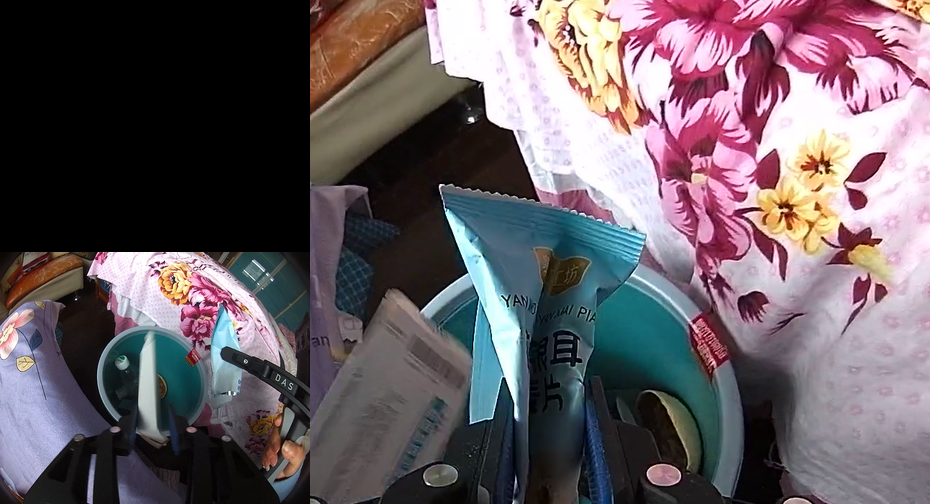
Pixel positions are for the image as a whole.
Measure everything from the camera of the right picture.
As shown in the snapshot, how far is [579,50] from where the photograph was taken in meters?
0.264

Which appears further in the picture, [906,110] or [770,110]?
[770,110]

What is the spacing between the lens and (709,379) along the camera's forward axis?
238mm

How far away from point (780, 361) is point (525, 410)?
0.591ft

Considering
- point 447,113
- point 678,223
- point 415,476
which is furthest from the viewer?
point 447,113

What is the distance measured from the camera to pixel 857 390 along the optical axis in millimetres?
166

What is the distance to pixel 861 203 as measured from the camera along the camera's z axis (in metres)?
0.145

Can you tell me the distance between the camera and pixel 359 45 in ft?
2.601

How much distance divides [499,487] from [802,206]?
0.494 ft

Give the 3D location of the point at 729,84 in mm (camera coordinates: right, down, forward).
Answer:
(50, -74, 184)

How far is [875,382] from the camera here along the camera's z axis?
0.515 ft

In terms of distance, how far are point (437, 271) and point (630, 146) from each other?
78.2cm

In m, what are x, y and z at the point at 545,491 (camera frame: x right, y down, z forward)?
(-0.018, 0.062, 0.102)

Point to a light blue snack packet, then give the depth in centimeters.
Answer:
(551,322), 12.0 centimeters

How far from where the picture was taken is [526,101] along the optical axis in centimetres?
36.2

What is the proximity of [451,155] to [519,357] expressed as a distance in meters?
1.130

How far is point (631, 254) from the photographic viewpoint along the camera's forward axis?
0.458 ft
